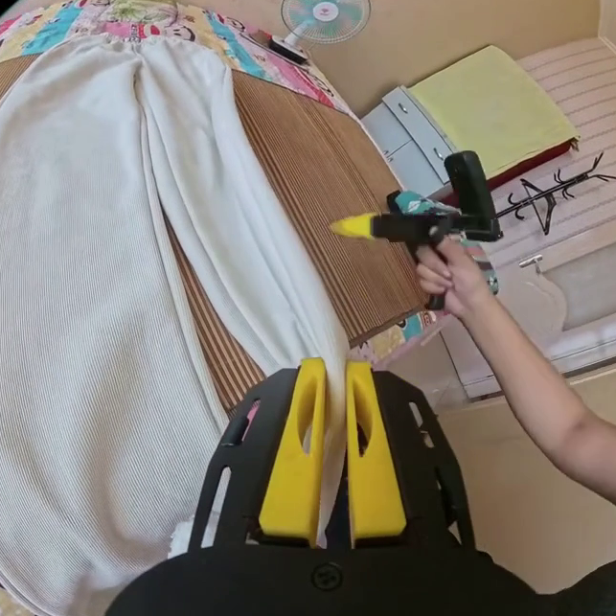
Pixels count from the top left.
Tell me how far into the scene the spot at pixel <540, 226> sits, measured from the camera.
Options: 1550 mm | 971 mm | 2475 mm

1550 mm

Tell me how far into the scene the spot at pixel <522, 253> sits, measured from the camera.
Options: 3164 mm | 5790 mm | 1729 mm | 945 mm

1729 mm

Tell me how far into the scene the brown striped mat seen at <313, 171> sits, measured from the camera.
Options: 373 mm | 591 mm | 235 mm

591 mm

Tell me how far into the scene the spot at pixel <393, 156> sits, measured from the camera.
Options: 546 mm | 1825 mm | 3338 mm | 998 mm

1825 mm

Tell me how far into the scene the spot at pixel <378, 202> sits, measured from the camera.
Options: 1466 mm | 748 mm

748 mm

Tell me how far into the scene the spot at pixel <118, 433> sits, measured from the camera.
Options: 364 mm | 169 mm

169 mm

